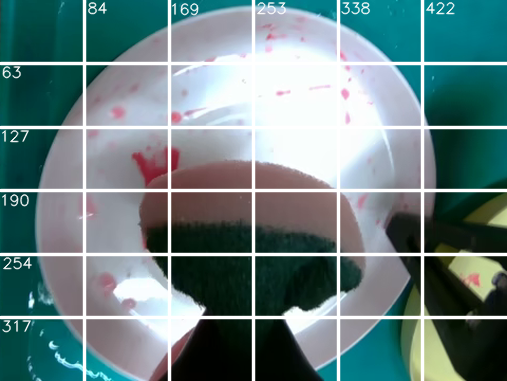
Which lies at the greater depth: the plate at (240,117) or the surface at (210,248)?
The plate at (240,117) is more distant.
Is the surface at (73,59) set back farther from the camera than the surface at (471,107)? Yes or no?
no
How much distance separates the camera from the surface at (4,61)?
The camera is 13 centimeters from the surface at (4,61).
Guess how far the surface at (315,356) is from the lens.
21 centimeters or so.
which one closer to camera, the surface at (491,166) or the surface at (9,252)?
Closer: the surface at (9,252)
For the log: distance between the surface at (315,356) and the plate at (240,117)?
About 15 centimeters, straight-line.
